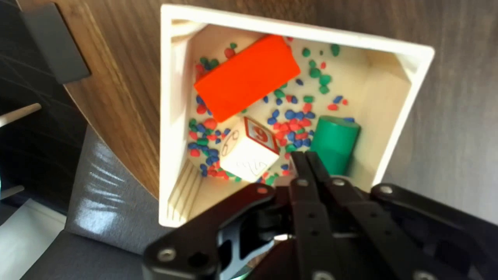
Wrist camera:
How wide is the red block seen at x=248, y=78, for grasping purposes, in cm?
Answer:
Close to 3.1 centimetres.
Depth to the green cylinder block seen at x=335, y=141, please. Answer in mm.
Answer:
Roughly 202 millimetres from the viewpoint.
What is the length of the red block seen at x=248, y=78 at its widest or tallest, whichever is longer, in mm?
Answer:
Around 60 millimetres, longest side.
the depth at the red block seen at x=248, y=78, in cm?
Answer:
The camera is 17.0 centimetres from the red block seen at x=248, y=78.
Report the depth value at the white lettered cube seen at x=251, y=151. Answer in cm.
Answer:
Somewhere near 19.7 centimetres.
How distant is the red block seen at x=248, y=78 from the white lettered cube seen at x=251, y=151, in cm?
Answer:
5.2 centimetres
